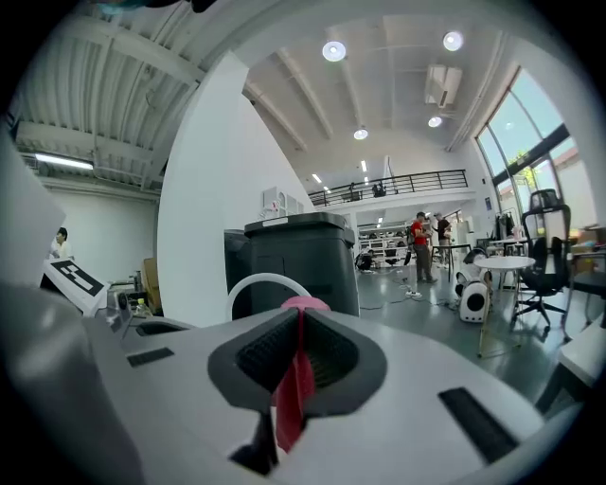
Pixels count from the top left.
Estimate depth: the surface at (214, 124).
51.7cm
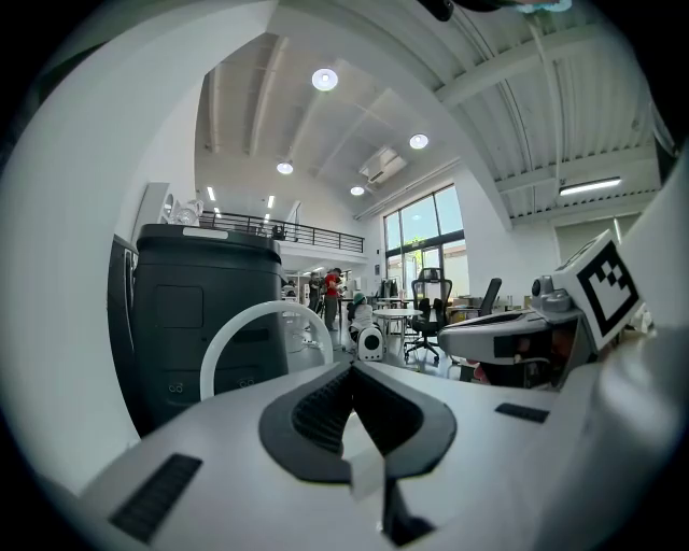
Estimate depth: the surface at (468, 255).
362.8cm
